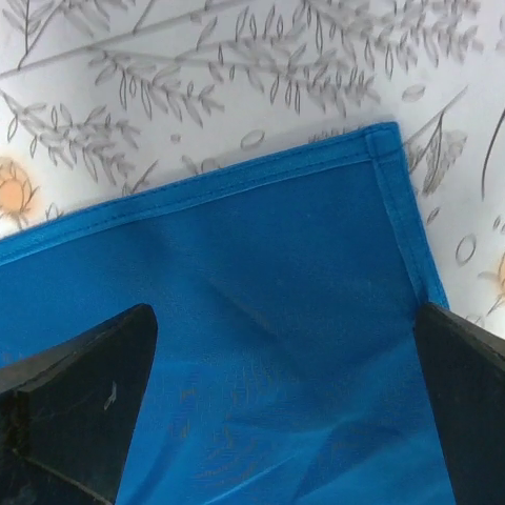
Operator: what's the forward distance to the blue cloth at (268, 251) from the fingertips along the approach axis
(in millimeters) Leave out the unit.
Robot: 15
